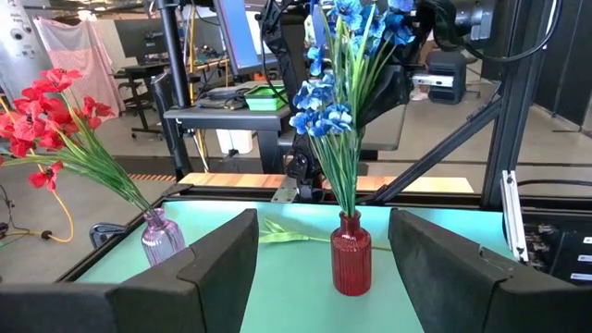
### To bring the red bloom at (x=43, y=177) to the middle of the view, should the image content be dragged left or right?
Right.

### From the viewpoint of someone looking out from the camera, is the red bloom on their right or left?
Left.

